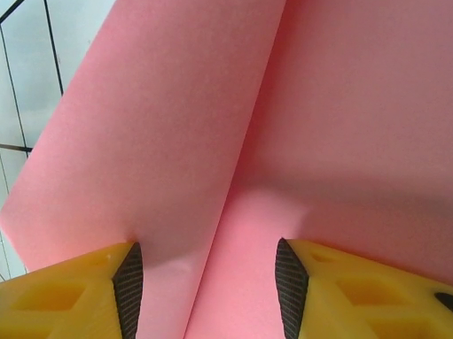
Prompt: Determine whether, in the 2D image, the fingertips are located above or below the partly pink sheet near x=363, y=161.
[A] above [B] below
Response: B

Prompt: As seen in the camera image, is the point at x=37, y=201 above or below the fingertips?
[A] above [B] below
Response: A

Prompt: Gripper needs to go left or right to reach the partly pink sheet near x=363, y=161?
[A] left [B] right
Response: B

